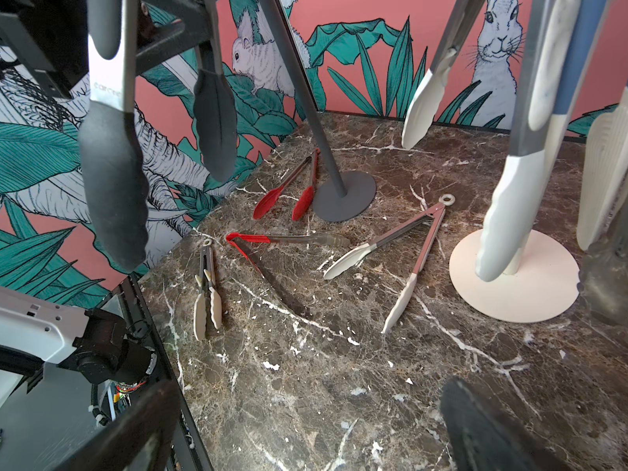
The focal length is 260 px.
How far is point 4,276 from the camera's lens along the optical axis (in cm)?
54.6

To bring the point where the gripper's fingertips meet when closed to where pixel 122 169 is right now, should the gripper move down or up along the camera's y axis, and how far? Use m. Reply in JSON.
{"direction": "up", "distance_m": 0.082}

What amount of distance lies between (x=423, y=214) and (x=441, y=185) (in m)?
0.087

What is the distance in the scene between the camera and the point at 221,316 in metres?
0.498

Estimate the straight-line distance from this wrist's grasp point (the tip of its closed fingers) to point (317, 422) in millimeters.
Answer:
302

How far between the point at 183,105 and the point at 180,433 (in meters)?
0.659

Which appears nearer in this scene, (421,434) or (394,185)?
(421,434)

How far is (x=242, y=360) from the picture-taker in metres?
0.432

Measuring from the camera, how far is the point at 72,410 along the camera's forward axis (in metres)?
0.500

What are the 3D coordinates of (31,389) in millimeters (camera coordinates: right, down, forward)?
(-658, 334, 584)

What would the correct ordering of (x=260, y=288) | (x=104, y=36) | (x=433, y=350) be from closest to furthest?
(x=104, y=36) < (x=433, y=350) < (x=260, y=288)

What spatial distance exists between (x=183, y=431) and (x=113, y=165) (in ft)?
1.419

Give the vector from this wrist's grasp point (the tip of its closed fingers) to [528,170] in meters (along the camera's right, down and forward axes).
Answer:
(0.123, -0.087, 0.060)

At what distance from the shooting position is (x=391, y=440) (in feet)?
0.989

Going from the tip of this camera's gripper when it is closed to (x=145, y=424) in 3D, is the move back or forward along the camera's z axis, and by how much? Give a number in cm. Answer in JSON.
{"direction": "back", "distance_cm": 2.0}

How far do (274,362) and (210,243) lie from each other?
0.358 m

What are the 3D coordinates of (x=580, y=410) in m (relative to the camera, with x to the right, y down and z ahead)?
(0.263, 0.162, 0.264)

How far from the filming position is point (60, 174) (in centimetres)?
54.9

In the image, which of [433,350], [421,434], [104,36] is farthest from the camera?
[433,350]

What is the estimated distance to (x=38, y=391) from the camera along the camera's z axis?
571 millimetres

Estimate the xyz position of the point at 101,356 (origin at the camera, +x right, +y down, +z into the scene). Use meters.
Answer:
(-0.331, 0.176, 0.395)

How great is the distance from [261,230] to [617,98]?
0.636 m

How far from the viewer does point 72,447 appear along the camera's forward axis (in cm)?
45.1

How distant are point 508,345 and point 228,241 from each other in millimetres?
533

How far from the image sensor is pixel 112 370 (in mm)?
412
